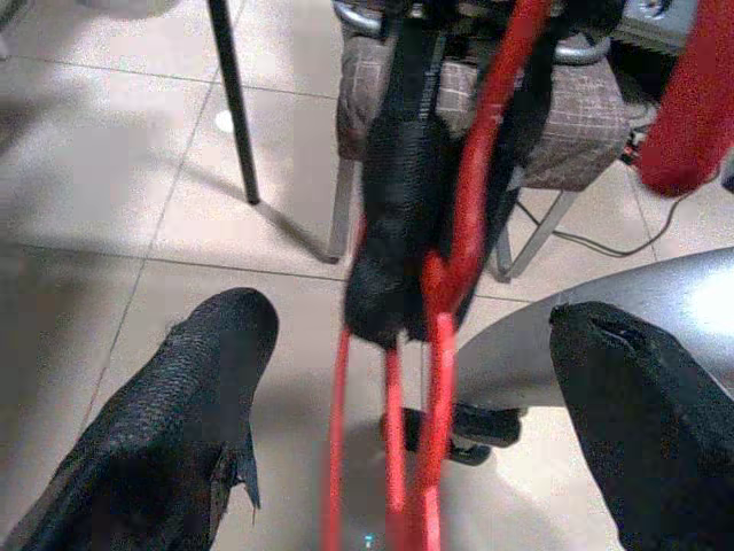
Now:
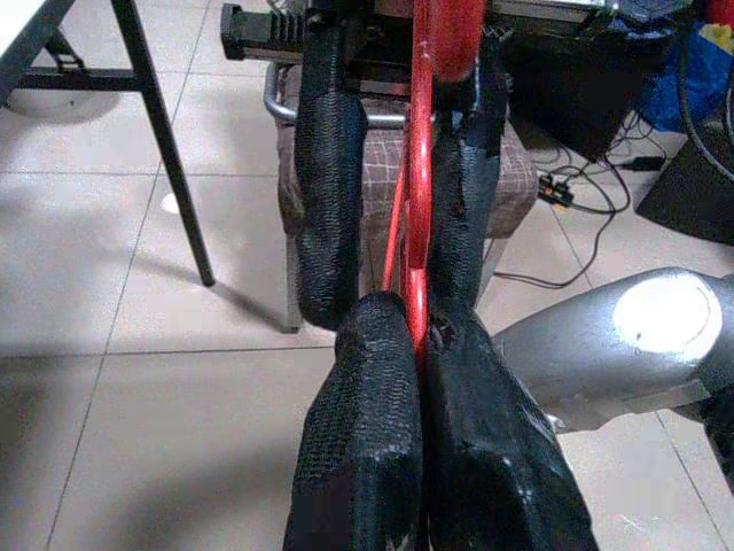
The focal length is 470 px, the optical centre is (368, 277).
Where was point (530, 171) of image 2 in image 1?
[622, 118]
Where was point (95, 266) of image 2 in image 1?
[143, 170]
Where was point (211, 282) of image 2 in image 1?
[256, 201]
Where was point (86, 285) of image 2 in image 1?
[133, 188]
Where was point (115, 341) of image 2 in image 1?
[157, 247]
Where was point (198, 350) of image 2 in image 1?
[237, 268]
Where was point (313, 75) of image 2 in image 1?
moved
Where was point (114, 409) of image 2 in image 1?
[150, 314]
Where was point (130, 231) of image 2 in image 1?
[181, 138]
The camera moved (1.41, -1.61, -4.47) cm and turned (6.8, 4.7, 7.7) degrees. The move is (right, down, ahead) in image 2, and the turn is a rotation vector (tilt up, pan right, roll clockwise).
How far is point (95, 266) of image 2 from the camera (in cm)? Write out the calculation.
Match in image 1: (143, 170)
Lens distortion: small
Without the rotation = (143, 170) rotated by (-6.8, -4.7, -7.7) degrees = (89, 258)
Parallax in y = 258 − 266 = -8 px, too small to triangulate
Depth ≈ 99.5 cm
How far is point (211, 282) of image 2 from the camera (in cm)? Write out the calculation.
Match in image 1: (256, 201)
Lens distortion: small
Without the rotation = (256, 201) rotated by (-6.8, -4.7, -7.7) degrees = (210, 275)
Parallax in y = 275 − 282 = -7 px, too small to triangulate
Depth ≈ 100.0 cm
